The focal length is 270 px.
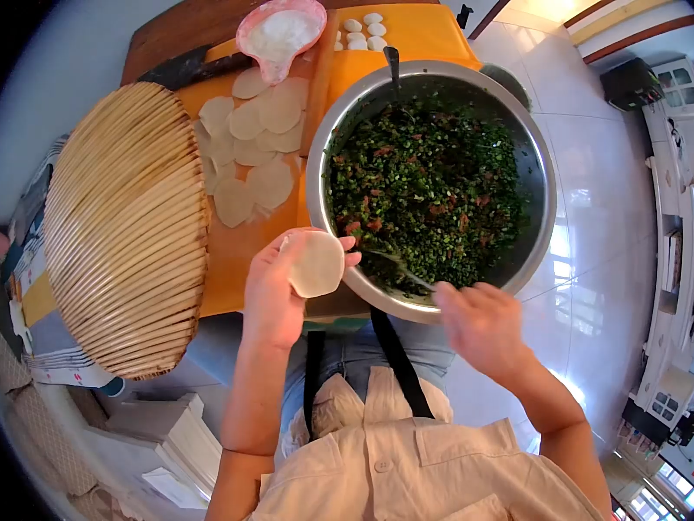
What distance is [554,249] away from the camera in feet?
15.288

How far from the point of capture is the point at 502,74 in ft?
1.921

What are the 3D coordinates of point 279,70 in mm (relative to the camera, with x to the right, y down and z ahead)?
(-106, -275, 307)

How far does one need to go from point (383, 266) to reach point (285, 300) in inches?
5.80

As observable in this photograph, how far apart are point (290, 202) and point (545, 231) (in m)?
0.381

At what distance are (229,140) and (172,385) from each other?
99.6cm

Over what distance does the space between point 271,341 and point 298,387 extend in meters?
0.243

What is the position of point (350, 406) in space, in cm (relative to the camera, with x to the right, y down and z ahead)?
(0.0, 20.0, 32.8)

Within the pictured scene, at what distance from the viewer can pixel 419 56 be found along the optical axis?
34.0 cm

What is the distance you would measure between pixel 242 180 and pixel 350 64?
25.3 centimetres

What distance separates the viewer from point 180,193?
25.3 centimetres

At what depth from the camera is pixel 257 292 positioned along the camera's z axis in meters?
0.218

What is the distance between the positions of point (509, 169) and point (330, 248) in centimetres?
30.3

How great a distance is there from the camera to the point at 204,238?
0.273m

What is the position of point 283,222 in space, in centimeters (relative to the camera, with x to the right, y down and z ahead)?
(-9.6, -5.7, 39.2)

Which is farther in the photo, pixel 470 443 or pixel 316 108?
pixel 316 108

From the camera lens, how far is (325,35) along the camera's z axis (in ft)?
1.030

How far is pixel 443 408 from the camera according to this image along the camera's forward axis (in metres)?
0.351

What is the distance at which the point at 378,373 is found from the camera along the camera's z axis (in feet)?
1.221
